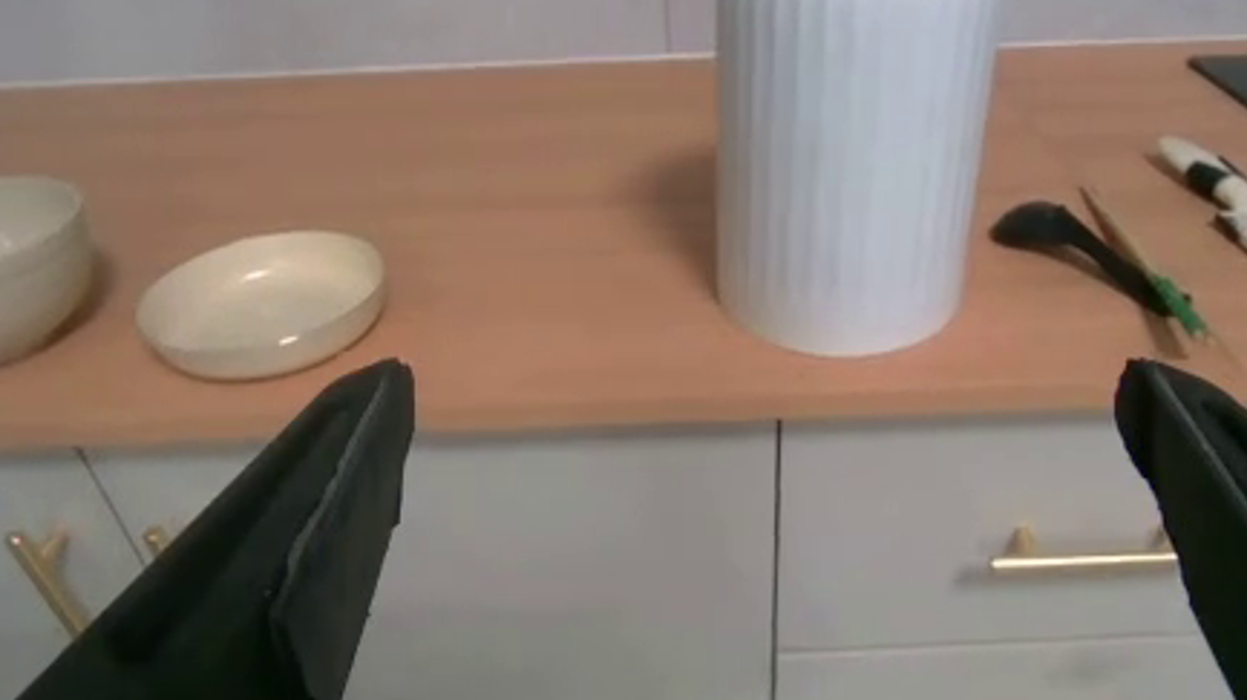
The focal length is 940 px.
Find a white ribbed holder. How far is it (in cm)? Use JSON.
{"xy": [856, 61], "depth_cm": 35.9}
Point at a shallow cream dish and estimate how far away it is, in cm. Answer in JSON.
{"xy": [260, 306], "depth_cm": 49.4}
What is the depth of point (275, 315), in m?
0.486
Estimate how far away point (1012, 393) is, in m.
0.422
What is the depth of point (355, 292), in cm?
49.8
